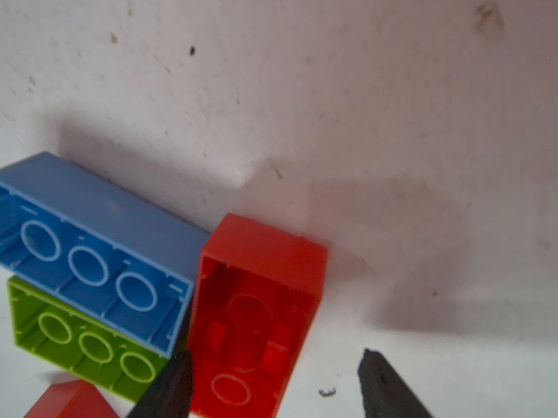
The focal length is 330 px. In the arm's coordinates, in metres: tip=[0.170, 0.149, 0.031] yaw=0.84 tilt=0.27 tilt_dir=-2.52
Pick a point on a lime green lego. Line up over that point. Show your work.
Lime green lego: pixel (56, 331)
Where the gripper would land: (269, 368)
Error right in the image ≈ -0.080 m
Error up in the image ≈ -0.008 m, ignoring height (the point only appears above the landing spot because of the viewpoint)
Image right, in the arm's axes = (cos(yaw), sin(yaw)) = (cos(0.84), sin(0.84)) = (0.667, 0.745)
Image up, in the arm's axes = (-sin(yaw), cos(yaw)) = (-0.745, 0.667)
Move = error right × image right + error up × image up = -0.080 × (0.667, 0.745) + (-0.008) × (-0.745, 0.667) = (-0.047, -0.065) m
New position = tip + move = (0.170, 0.149) + (-0.047, -0.065) = (0.123, 0.084) m
Length of the move = √((-0.047)² + (-0.065)²) = 0.080 m
Already lined up (within 0.02 m)? 0.080 ≥ 0.02, so no
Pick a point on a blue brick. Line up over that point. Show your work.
Blue brick: pixel (101, 248)
Where the gripper would land: (269, 368)
Error right in the image ≈ -0.050 m
Error up in the image ≈ 0.030 m
Image right, in the arm's axes = (cos(yaw), sin(yaw)) = (cos(0.84), sin(0.84)) = (0.667, 0.745)
Image up, in the arm's axes = (-sin(yaw), cos(yaw)) = (-0.745, 0.667)
Move = error right × image right + error up × image up = -0.050 × (0.667, 0.745) + 0.030 × (-0.745, 0.667) = (-0.056, -0.017) m
New position = tip + move = (0.170, 0.149) + (-0.056, -0.017) = (0.114, 0.132) m
Length of the move = √((-0.056)² + (-0.017)²) = 0.059 m
Already lined up (within 0.02 m)? 0.059 ≥ 0.02, so no
